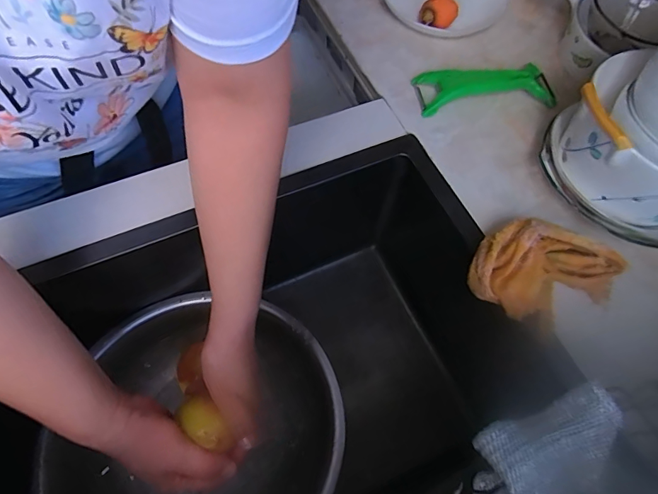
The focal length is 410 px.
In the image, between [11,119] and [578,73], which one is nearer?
[11,119]

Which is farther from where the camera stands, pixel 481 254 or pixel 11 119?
pixel 481 254

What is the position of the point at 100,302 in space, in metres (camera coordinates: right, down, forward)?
(-0.316, 0.076, 0.564)

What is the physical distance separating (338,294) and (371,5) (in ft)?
1.424

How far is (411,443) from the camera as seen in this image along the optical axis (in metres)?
0.521

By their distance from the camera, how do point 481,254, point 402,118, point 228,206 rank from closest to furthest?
point 228,206, point 481,254, point 402,118

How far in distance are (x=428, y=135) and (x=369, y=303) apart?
0.836ft

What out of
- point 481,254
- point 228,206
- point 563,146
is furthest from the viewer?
point 563,146

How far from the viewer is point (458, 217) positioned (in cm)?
45.4

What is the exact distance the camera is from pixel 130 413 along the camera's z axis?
1.163 feet

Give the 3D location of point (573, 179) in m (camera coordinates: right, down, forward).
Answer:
(0.259, -0.072, 0.435)

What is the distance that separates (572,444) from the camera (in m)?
0.260

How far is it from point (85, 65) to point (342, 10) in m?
0.451

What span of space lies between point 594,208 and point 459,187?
137 mm

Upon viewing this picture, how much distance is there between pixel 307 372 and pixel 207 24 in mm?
383

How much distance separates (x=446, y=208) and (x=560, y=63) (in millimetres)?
285

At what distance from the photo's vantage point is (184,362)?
0.525 metres

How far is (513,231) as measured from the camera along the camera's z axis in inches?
15.71

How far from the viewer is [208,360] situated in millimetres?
374

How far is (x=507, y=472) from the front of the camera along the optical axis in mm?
250

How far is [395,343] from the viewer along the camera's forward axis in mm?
587

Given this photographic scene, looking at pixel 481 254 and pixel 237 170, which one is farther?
pixel 481 254

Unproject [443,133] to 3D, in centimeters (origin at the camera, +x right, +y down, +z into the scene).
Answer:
(14.2, -14.1, 51.1)
